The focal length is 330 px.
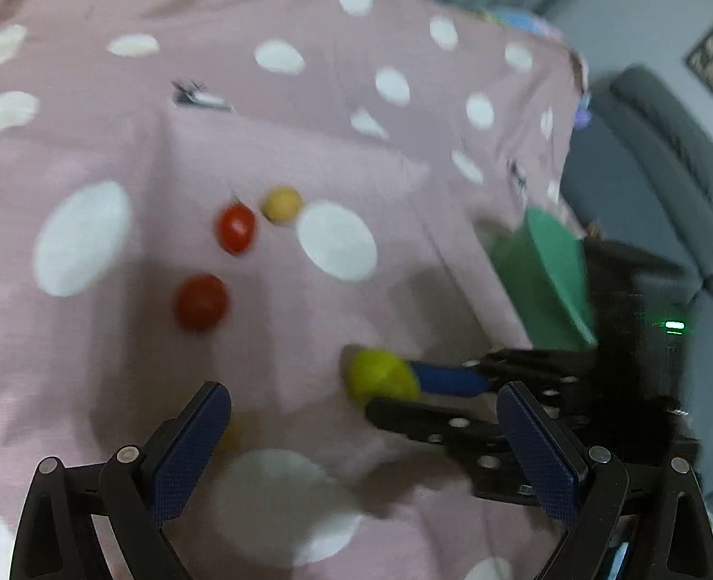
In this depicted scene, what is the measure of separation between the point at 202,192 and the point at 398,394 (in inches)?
7.09

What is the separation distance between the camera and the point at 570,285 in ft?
1.26

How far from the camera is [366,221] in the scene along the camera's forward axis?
27.9cm

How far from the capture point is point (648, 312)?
8.4 cm

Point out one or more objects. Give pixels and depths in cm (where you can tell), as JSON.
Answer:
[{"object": "beige round fruit", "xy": [280, 204], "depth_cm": 21.9}, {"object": "green container", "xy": [545, 277], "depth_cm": 24.3}, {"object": "grey sofa", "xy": [690, 202]}]

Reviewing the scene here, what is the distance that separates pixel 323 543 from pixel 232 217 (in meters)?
0.17

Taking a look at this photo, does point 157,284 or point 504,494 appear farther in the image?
point 157,284

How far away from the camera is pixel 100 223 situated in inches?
5.21

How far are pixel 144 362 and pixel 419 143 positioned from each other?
0.43 metres

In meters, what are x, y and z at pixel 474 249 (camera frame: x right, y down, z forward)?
(0.109, -0.037, 0.291)

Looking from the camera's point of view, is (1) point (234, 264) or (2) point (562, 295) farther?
(2) point (562, 295)

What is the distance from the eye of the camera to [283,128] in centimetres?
24.8

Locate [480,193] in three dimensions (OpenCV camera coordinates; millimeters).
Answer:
(181, -141, 448)

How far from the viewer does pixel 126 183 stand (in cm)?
14.7

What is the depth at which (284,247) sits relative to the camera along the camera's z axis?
22.3cm

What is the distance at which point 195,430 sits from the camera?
82mm

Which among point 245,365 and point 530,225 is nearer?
point 245,365

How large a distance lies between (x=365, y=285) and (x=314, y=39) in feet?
1.33
